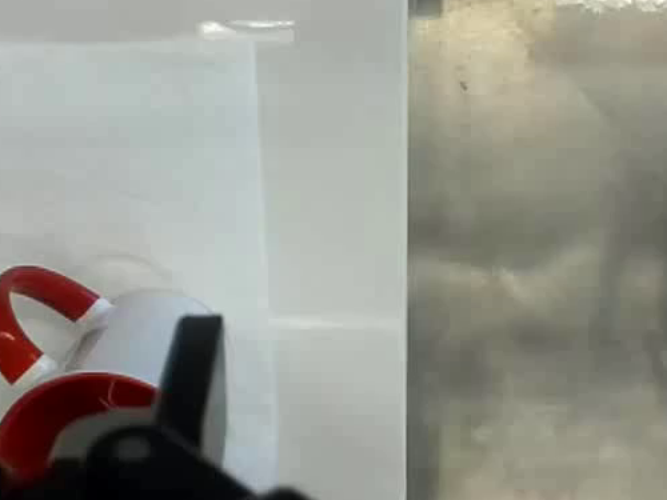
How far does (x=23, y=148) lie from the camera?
0.44 m

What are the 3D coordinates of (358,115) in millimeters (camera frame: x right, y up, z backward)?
(11, 60, -433)

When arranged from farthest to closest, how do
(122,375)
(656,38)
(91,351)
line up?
(656,38) > (91,351) > (122,375)

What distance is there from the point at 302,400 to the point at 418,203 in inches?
7.57

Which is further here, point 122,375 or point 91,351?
point 91,351

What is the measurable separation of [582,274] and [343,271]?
24.1 centimetres

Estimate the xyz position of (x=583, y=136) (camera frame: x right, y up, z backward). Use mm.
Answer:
(154, 70, -606)

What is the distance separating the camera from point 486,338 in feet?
2.15

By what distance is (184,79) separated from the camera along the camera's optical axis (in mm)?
427

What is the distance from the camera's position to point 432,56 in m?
0.59

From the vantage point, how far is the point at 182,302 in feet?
1.49

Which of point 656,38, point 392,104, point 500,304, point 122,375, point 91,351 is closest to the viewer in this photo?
point 122,375

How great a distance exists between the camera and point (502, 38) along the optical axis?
1.920 ft

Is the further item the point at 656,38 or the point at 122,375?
the point at 656,38

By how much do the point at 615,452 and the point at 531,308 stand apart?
125mm

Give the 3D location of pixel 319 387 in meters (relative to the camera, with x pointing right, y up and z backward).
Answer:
(-0.007, -0.066, -0.473)

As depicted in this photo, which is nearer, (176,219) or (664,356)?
(176,219)

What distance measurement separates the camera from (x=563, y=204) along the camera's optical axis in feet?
2.04

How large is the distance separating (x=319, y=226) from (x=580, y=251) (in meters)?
0.25

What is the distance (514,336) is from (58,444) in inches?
14.23

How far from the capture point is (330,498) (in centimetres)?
49.3

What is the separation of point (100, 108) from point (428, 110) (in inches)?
9.29

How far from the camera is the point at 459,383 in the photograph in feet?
2.18
